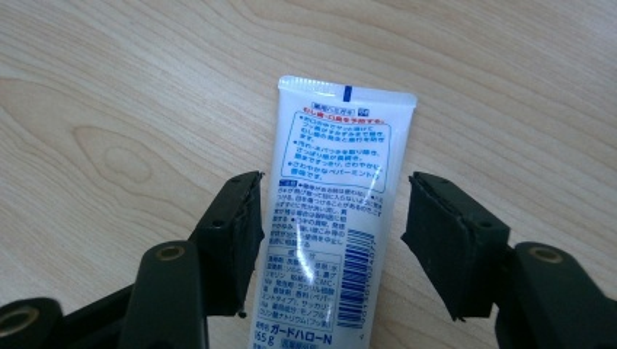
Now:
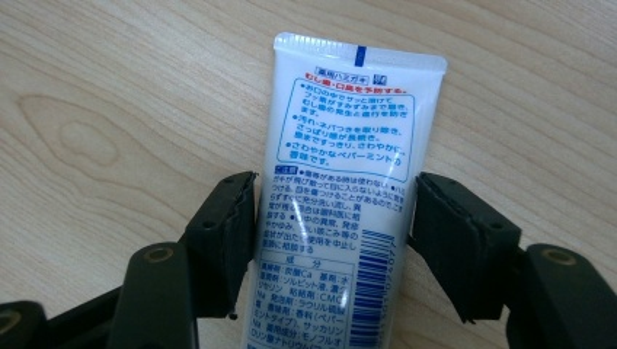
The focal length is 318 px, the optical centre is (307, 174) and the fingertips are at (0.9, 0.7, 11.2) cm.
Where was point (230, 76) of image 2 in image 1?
[243, 110]
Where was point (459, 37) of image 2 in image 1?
[427, 77]
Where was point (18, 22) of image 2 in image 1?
[77, 70]
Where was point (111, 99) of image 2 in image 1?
[146, 129]
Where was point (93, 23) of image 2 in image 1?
[135, 70]
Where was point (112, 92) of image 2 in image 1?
[148, 123]
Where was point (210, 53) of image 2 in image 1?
[227, 92]
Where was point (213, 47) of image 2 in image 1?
[229, 87]
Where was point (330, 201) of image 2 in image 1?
[322, 207]
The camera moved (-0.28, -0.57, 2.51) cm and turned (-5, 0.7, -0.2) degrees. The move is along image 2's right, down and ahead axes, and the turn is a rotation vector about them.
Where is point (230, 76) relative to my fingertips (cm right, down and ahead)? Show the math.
Same point in image 1: (243, 110)
Lens distortion: small
With the camera's turn undone = (243, 110) rotated by (5, -0.7, 0.2) degrees = (238, 80)
Shift in x = 238 − 230 = 8 px, too small to triangulate
Depth ≈ 11.8 cm
Right of the camera = (x − centre x) × depth / focal length = (230 − 307) × 11.8 / 318 = -2.9 cm
Down from the camera = (y − centre y) × depth / focal length = (76 − 174) × 11.8 / 318 = -3.6 cm
Offset = (right, down, depth) − fingertips = (-2.9, -3.6, 11.8) − (0.9, 0.7, 11.2) = (-3.8, -4.3, 0.6) cm
Between the fingers? no
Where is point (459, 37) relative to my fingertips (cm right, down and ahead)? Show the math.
Same point in image 1: (427, 77)
Lens distortion: small
With the camera's turn undone = (427, 77) rotated by (5, -0.7, 0.2) degrees = (427, 47)
Shift in x = 427 − 459 = -32 px
Pixels from centre = 427 − 307 = 120 px
Depth = (focal length × move right − pixels from centre × move ahead) / shift = (318 × (-0.28) − 120 × 2.51) / (-32) = (-89.04 − 301.2) / (-32) = -390.24 / (-32) = 12.2 cm
Right of the camera = (x − centre x) × depth / focal length = (459 − 307) × 12.2 / 318 = 5.8 cm
Down from the camera = (y − centre y) × depth / focal length = (37 − 174) × 12.2 / 318 = -5.3 cm
Offset = (right, down, depth) − fingertips = (5.8, -5.3, 12.2) − (0.9, 0.7, 11.2) = (4.9, -6.0, 1.0) cm
Between the fingers? no
